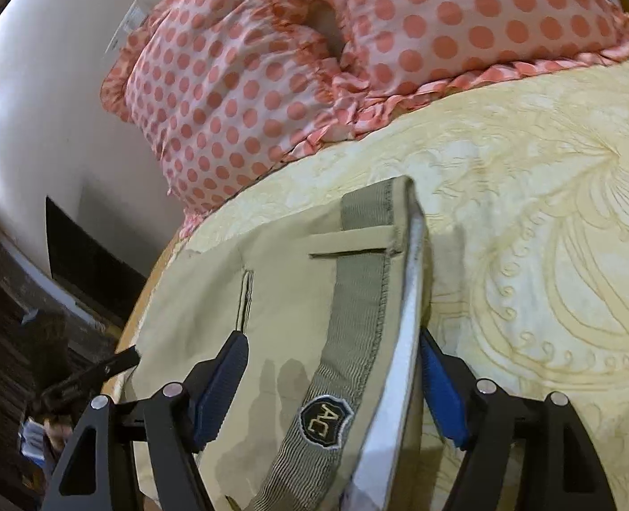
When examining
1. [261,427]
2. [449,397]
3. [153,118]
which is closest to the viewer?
[449,397]

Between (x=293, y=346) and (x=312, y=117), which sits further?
(x=312, y=117)

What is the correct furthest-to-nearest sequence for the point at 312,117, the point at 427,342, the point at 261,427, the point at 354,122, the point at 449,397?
the point at 312,117
the point at 354,122
the point at 261,427
the point at 427,342
the point at 449,397

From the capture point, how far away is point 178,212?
2.604 ft

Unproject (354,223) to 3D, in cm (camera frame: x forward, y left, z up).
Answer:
(15.5, -2.2, 1.8)

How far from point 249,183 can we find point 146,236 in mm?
751

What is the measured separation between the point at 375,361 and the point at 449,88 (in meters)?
0.29

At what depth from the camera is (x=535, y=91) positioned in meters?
0.15

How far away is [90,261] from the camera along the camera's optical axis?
98.7 centimetres

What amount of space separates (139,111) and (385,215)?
0.58 metres

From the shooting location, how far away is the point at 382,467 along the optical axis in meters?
0.07

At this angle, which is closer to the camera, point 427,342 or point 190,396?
point 190,396

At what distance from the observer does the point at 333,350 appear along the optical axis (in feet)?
0.39

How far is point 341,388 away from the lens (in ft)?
0.34

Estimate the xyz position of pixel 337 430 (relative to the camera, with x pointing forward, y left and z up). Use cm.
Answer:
(9.0, -0.8, -6.7)

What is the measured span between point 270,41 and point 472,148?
32.3 centimetres

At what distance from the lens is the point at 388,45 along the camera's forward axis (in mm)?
241

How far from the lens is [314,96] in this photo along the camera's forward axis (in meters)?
0.34

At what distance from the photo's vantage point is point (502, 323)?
89 mm

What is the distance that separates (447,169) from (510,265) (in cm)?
9.1

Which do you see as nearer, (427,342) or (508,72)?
(427,342)

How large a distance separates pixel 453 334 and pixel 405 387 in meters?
0.03

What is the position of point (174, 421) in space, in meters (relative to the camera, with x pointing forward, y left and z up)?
(0.059, 0.040, -0.046)
